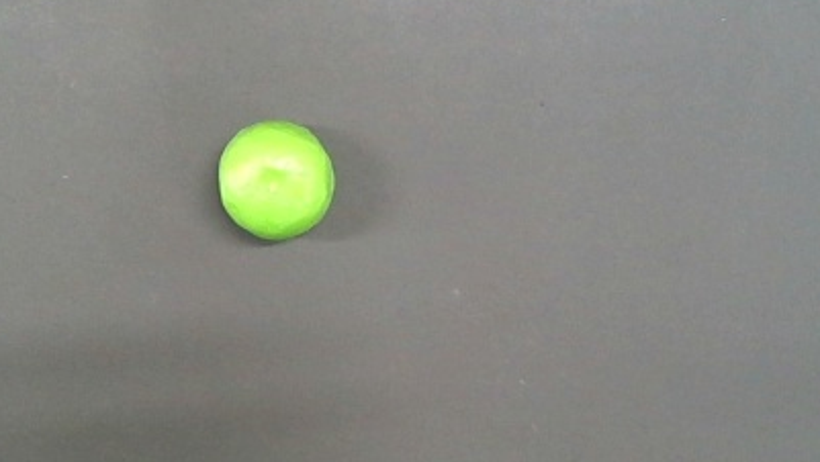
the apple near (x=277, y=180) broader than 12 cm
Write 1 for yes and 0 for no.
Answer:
0
